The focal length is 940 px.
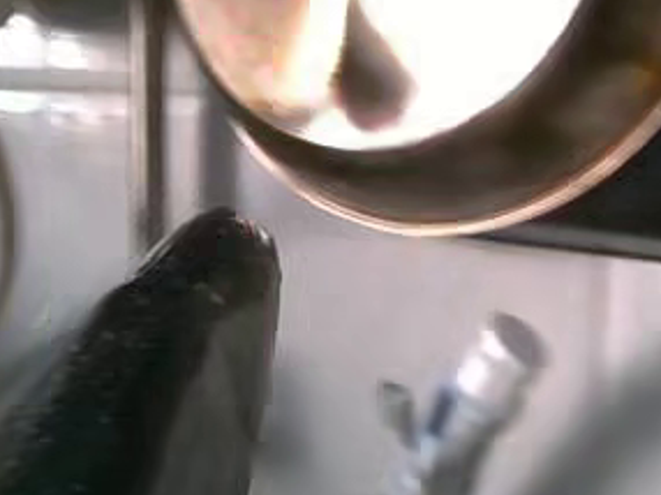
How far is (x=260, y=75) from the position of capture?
1.311 ft

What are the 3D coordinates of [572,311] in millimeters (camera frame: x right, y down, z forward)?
(112, 29, 423)

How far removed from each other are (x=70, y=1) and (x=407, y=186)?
227 mm

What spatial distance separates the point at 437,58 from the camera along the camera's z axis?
35.0 cm

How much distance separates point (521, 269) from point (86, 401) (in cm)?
37.9

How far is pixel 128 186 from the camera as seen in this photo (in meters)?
0.49

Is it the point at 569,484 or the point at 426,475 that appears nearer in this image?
the point at 426,475

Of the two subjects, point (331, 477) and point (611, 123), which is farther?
point (331, 477)

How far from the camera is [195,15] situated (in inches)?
16.32

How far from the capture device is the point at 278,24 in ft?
1.28

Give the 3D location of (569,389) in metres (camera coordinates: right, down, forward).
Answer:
(0.112, 0.066, 0.427)

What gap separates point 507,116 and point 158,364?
289mm

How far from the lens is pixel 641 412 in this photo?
41.7cm

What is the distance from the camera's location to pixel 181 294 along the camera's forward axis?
0.255 ft

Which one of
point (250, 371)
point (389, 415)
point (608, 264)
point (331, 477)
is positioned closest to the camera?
point (250, 371)

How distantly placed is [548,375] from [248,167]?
0.588ft

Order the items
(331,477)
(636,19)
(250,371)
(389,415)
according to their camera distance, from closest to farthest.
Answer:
(250,371) → (636,19) → (389,415) → (331,477)

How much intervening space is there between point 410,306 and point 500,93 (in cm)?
14.4

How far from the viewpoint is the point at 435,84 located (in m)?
0.35

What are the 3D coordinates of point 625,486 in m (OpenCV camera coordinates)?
(0.137, 0.110, 0.422)

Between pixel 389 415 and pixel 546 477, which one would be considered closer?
pixel 389 415

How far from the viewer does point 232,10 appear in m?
0.40
